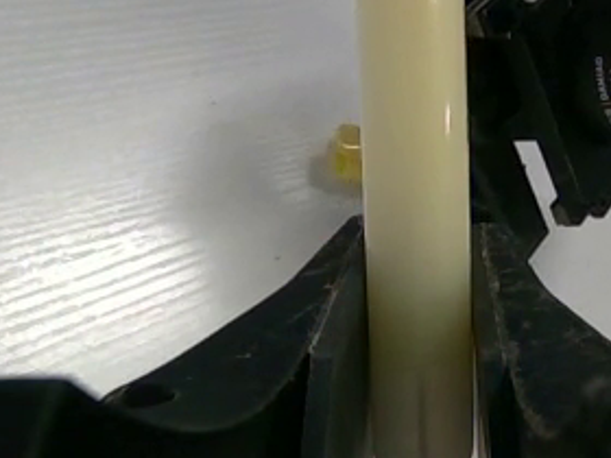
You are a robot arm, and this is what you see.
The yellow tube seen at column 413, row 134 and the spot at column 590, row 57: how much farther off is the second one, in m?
0.145 metres

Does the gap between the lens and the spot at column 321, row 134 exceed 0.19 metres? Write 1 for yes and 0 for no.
1

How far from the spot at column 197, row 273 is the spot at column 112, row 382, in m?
0.047 metres

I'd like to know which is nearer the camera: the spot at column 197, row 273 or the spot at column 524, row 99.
the spot at column 524, row 99

